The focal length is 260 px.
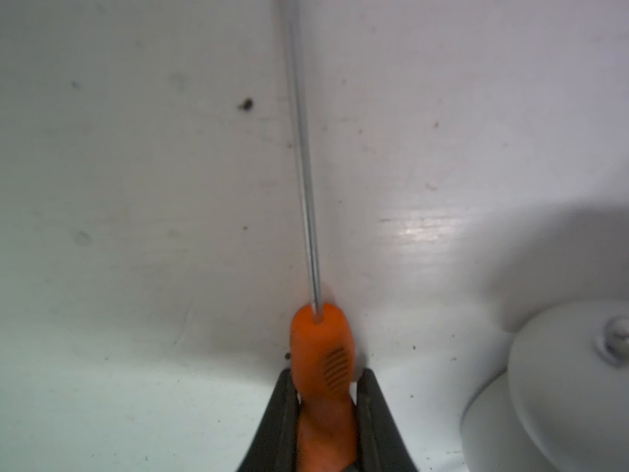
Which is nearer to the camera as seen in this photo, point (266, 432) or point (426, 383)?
point (266, 432)

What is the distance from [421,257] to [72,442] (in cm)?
14.5

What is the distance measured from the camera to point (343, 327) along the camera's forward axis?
0.234 feet

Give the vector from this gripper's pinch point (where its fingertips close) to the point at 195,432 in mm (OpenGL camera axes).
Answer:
(-53, -23, -13)

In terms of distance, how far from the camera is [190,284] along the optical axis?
0.073m

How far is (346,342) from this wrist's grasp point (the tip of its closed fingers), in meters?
0.033

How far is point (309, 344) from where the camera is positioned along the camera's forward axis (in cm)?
6.9

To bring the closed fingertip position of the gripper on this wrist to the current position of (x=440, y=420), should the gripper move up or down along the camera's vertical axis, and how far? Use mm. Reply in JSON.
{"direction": "down", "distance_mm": 23}

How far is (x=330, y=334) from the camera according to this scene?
69 mm

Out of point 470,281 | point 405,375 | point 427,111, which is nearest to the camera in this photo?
point 427,111

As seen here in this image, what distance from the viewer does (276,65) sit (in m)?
0.048

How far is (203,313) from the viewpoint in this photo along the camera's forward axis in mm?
78

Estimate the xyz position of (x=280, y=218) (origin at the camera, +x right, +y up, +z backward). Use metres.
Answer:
(-0.008, 0.004, -0.063)

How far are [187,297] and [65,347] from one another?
0.042 meters

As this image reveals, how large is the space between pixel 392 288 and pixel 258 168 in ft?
0.154

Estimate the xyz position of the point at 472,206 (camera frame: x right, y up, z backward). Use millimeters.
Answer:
(37, 7, -60)

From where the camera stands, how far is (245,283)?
73mm

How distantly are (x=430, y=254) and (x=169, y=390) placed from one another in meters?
0.096

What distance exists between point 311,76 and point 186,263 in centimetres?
5.1

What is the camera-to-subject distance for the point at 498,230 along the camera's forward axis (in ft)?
0.206

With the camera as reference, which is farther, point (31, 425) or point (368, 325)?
point (31, 425)

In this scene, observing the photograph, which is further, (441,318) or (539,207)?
(441,318)

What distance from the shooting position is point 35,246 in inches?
2.61

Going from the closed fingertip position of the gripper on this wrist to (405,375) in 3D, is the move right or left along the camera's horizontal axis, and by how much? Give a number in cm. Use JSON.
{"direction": "right", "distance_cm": 2.6}

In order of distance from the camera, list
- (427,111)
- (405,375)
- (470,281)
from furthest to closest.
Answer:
(405,375)
(470,281)
(427,111)

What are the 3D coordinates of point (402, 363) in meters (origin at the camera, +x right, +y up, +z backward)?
(0.031, -0.041, -0.090)

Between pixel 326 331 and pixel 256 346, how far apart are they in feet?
0.093
